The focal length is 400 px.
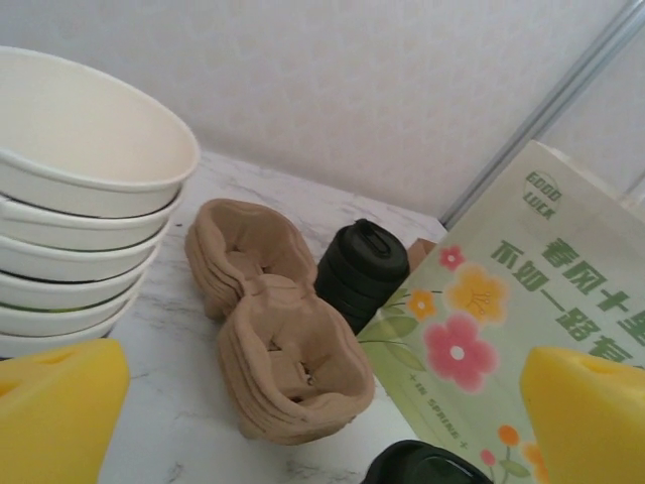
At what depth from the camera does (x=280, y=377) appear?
0.30m

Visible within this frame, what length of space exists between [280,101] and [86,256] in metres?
0.50

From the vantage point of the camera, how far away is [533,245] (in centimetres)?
29.6

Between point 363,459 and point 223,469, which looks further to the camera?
point 363,459

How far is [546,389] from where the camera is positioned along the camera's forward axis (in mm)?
85

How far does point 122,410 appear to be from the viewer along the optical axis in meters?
0.26

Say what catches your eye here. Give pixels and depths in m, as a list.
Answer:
- carrier (273, 334): 0.315 m

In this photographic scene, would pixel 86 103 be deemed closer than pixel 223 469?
Yes

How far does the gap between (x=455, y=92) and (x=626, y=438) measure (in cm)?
71.7

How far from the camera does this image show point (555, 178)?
0.928 ft

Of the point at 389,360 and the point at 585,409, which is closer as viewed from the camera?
the point at 585,409

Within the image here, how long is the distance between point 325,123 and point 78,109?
50.3 cm

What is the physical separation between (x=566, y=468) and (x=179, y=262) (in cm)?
36.0

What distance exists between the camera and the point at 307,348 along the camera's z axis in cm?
33.0

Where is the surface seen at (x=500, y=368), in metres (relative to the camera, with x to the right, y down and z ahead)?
(0.146, 0.105, 0.320)

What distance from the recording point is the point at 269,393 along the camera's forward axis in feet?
0.78

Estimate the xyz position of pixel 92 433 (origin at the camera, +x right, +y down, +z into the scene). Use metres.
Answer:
(-0.048, 0.041, 0.083)

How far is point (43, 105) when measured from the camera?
0.538 ft
